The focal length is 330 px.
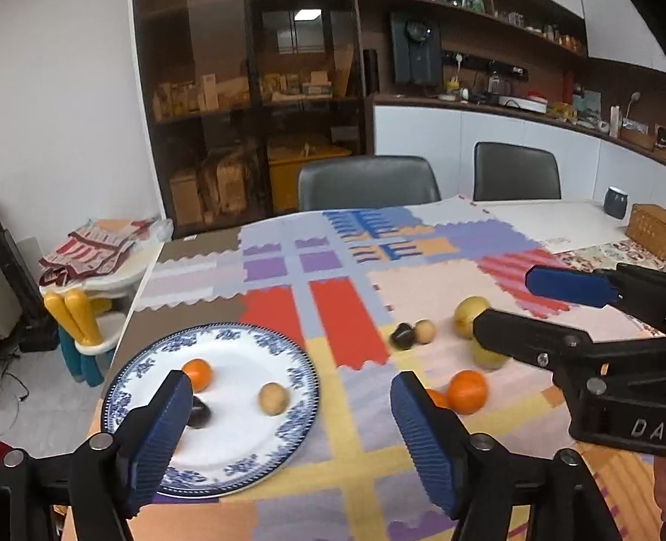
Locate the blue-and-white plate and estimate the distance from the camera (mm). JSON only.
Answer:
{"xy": [295, 382], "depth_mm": 303}

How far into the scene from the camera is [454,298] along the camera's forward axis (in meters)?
0.439

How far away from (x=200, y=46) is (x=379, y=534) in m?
1.416

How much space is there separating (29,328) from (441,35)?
283.9cm

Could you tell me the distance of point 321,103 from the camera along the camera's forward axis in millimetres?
1254

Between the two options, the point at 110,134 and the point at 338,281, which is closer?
the point at 338,281

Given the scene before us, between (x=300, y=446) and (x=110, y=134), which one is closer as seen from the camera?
(x=300, y=446)

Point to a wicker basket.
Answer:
[655,230]

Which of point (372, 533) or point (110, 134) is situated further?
point (110, 134)

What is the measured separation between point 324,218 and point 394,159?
265mm

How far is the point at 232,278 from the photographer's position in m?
0.496

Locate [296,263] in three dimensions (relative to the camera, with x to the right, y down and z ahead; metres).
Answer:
(-0.058, -0.011, 0.533)

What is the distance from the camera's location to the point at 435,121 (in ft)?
3.899

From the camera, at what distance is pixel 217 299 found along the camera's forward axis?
0.446 metres

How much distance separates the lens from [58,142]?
1132 mm

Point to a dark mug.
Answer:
(616,202)

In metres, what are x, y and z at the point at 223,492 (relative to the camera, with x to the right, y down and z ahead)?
(-0.076, 0.163, 0.195)

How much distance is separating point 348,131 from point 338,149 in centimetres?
9.5

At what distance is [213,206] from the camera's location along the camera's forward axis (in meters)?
1.348

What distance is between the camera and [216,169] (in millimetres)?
1285
